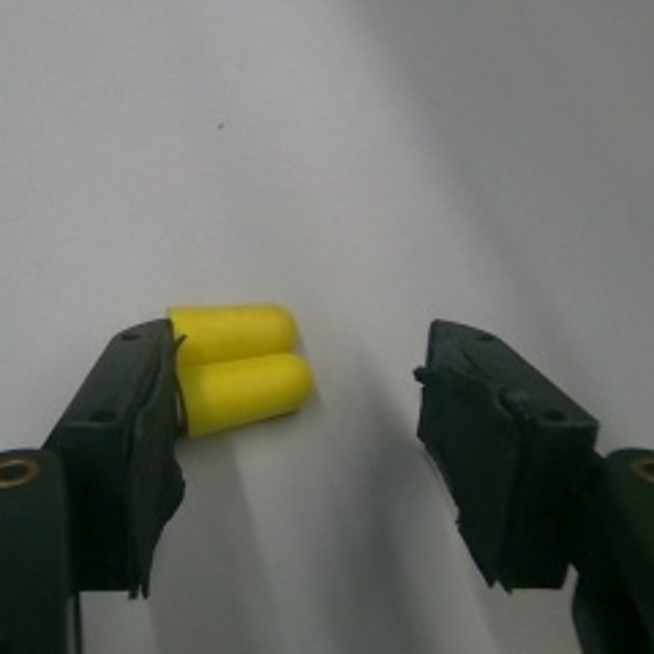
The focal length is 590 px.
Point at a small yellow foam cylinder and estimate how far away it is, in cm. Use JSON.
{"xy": [238, 391], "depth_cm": 10.5}
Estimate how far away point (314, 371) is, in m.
0.116
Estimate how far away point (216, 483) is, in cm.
10.5
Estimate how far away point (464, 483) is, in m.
0.081
